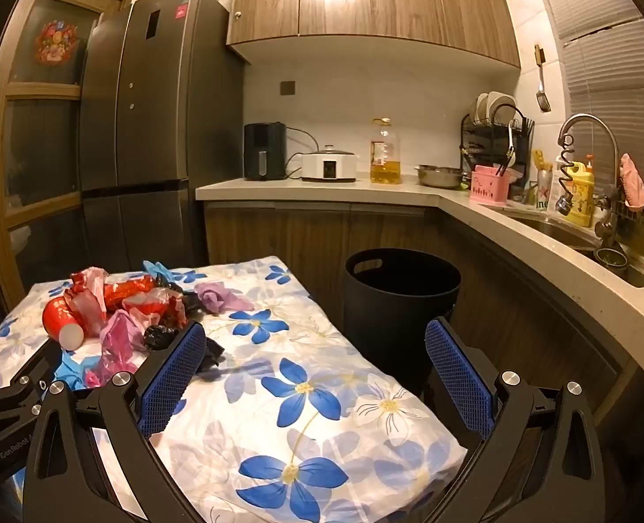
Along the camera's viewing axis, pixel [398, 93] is 128.0 cm out.
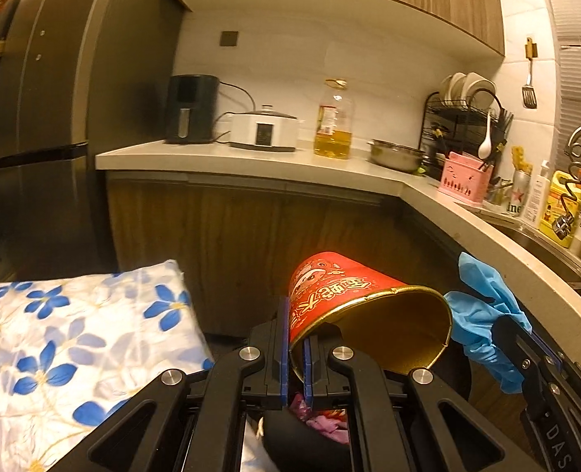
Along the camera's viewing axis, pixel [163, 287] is 37.9 cm out.
